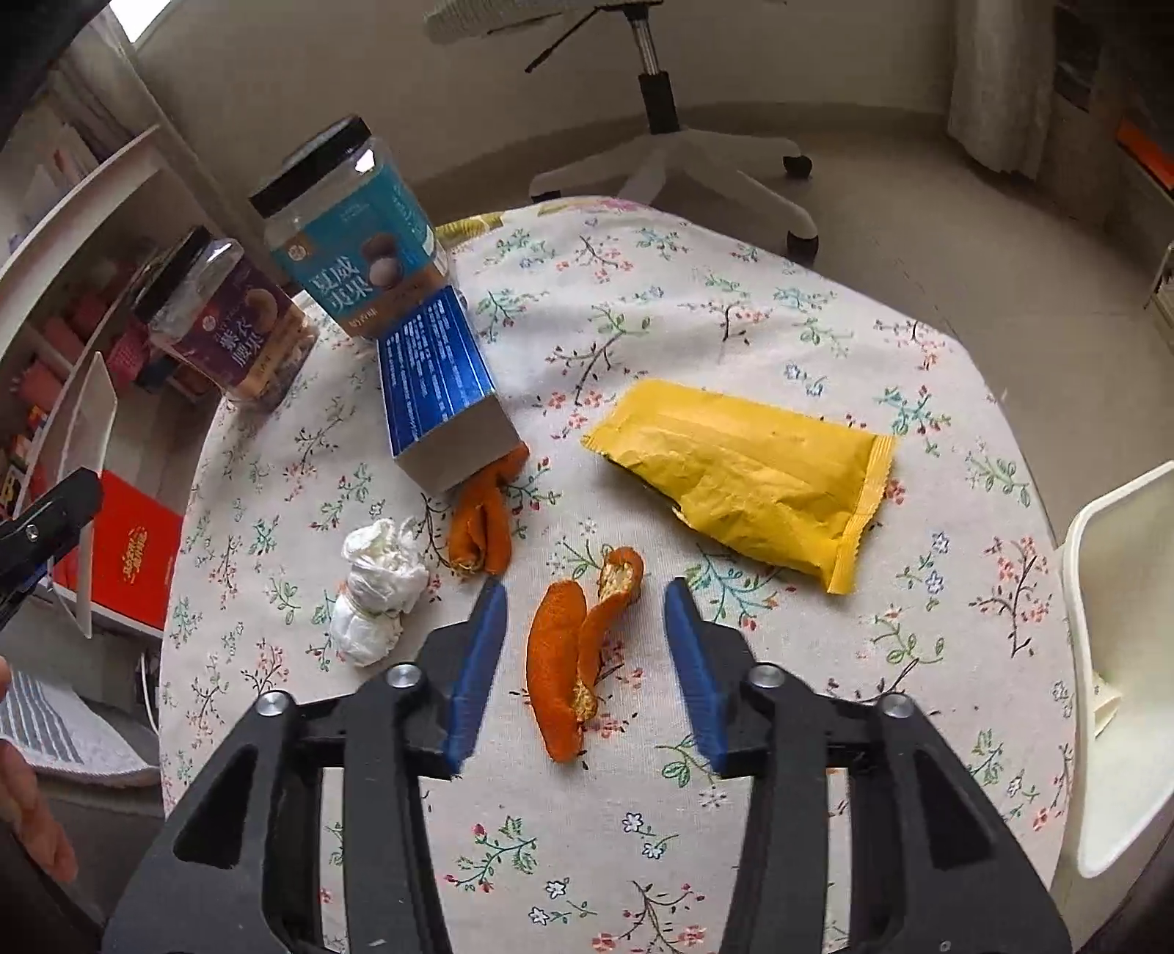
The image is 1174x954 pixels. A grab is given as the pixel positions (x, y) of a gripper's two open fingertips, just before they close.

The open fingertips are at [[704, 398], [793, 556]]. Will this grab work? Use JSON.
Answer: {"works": false, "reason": "too_narrow"}

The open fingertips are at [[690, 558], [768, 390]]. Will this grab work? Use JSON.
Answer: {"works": true}

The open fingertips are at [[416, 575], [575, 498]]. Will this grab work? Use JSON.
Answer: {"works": false, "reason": "off_balance"}

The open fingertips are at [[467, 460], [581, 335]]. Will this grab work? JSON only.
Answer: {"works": false, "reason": "finger_hits_object"}

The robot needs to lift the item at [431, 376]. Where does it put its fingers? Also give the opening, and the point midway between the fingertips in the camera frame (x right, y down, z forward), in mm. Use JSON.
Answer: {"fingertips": [[386, 448], [534, 381]], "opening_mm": 86, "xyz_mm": [-65, -32, 218]}

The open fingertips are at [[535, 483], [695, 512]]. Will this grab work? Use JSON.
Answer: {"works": false, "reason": "misses"}

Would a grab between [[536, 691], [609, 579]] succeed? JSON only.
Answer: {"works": false, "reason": "finger_hits_object"}

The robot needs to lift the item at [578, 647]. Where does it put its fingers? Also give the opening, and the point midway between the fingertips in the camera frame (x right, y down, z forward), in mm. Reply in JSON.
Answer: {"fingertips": [[492, 649], [663, 649]], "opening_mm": 71, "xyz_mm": [-6, 68, 171]}

